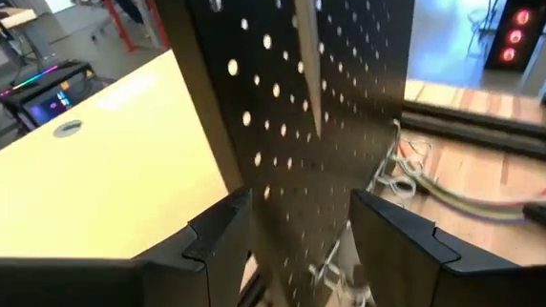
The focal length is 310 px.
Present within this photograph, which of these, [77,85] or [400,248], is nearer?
[400,248]

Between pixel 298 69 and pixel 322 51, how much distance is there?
0.090ft

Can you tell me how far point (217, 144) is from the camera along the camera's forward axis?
143 millimetres

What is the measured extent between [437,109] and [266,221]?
0.528 metres

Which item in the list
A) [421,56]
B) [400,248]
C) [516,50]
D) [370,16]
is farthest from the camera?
[421,56]

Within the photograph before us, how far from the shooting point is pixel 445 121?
566 millimetres

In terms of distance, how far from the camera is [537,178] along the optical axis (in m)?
0.459

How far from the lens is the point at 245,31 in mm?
125

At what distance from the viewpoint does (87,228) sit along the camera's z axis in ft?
1.727

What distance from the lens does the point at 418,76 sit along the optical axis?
2276 millimetres

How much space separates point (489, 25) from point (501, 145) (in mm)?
2736

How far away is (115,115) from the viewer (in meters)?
0.793

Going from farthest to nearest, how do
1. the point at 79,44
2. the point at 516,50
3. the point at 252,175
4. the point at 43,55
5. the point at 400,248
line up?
the point at 79,44 → the point at 516,50 → the point at 43,55 → the point at 252,175 → the point at 400,248

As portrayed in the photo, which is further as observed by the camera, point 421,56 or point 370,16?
point 421,56

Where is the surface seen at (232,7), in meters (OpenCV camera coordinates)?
(-0.015, -0.055, 0.116)

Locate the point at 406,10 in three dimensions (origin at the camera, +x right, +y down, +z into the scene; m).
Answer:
(0.133, -0.144, 0.304)

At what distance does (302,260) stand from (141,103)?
721 mm

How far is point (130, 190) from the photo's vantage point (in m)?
0.581

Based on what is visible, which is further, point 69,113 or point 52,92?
point 52,92

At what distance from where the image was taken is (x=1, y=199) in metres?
0.615

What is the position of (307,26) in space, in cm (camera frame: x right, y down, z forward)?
(1.8, -6.5, 15.7)

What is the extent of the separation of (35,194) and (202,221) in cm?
70.5

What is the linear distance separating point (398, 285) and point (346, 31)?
0.172 metres
